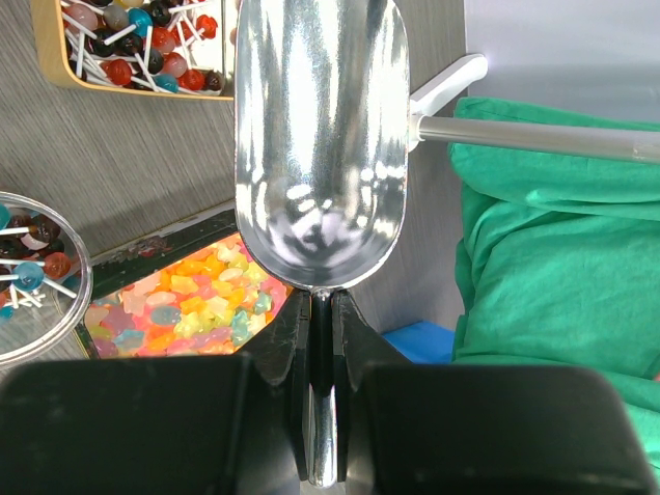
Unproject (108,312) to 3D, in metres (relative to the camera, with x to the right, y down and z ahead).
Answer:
(-0.145, 0.043, 0.265)

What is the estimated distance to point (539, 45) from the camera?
475 millimetres

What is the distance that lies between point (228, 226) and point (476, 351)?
255 mm

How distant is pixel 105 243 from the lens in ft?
0.882

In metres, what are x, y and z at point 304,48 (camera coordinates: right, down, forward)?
(-0.008, -0.059, 0.121)

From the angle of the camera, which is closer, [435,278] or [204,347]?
[204,347]

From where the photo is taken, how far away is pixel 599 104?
465 millimetres

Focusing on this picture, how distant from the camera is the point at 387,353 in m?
0.086

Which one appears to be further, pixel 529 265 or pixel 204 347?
pixel 529 265

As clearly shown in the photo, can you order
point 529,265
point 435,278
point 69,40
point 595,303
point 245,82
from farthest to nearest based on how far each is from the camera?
point 435,278 > point 529,265 > point 595,303 > point 69,40 > point 245,82

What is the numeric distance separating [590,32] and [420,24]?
0.602 ft

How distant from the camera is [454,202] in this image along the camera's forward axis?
610 millimetres

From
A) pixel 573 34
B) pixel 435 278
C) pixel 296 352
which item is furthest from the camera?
pixel 435 278

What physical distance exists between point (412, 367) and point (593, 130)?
1.188 feet

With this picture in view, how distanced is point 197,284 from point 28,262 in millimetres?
114

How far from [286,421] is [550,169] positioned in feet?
1.329

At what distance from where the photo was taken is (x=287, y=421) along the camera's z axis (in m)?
0.065

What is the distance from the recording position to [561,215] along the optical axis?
392 millimetres

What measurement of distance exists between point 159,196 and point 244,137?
185 mm

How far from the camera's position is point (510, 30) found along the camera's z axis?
488mm

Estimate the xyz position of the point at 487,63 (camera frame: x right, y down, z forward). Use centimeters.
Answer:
(20.4, -23.8, 52.2)

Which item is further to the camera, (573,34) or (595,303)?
(573,34)

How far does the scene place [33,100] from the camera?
0.731 feet
